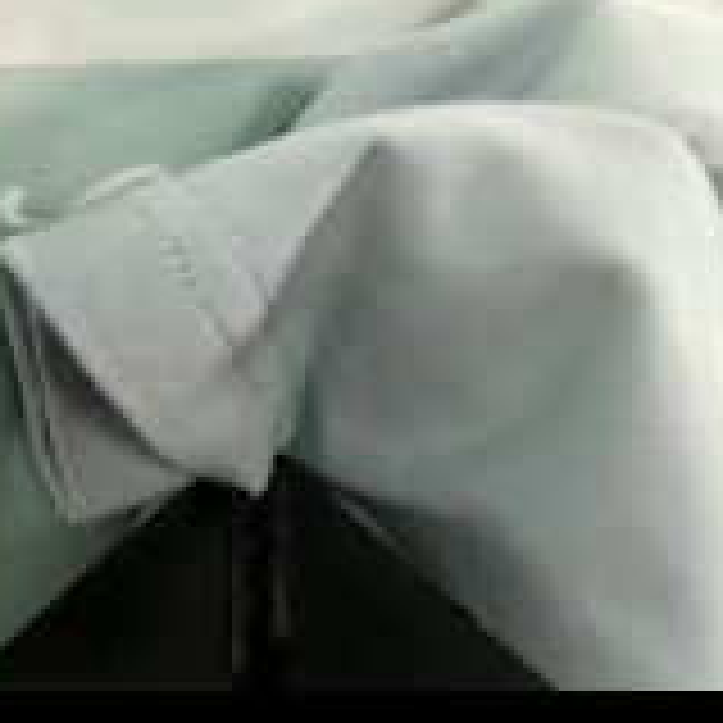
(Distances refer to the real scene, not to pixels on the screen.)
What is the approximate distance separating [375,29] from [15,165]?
7.0 centimetres

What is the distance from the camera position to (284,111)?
0.540 feet

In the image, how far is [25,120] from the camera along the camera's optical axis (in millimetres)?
123

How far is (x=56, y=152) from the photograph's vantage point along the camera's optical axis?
13.0cm

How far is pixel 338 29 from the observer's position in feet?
0.537

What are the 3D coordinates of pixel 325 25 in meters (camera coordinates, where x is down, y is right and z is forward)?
(-0.050, -0.005, 0.160)

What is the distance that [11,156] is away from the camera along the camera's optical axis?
0.125m

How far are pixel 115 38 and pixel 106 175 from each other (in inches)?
0.75

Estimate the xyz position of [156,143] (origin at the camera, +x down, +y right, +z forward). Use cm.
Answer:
(-2.9, -2.7, 14.4)

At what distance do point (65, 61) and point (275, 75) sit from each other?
41 mm

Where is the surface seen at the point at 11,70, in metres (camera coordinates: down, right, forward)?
(-0.032, -0.039, 0.118)

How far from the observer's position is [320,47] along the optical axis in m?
0.163

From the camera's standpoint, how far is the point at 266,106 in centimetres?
16.0

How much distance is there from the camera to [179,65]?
0.458ft

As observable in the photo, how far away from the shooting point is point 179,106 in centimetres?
14.4
